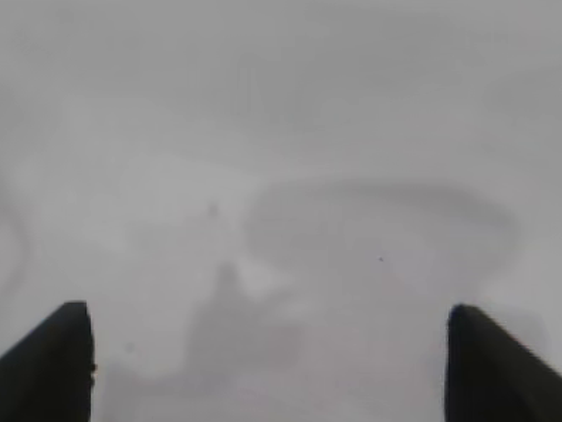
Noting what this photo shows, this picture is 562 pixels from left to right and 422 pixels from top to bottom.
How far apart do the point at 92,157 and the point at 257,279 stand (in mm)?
70

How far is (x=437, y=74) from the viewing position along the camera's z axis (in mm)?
233

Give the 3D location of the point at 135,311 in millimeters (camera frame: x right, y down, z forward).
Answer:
(-47, 32, 236)

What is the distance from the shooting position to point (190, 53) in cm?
24.5

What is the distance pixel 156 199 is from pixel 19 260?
5.0 centimetres

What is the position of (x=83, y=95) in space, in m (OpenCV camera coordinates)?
(-0.068, -0.040, 0.248)

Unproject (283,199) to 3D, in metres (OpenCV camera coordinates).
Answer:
(0.001, -0.004, 0.234)

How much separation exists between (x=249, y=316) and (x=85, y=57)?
0.346ft

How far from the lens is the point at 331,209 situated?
23.2cm

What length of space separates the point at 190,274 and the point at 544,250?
0.358 feet

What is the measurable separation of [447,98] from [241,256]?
8.3 centimetres

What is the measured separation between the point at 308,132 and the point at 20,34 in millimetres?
109

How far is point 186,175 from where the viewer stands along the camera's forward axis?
0.786ft

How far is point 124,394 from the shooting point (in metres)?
0.233

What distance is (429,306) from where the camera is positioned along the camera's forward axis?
22.4 centimetres

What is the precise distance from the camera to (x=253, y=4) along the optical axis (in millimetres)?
244

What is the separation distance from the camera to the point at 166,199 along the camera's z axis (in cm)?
23.9

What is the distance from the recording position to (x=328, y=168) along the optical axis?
0.234m
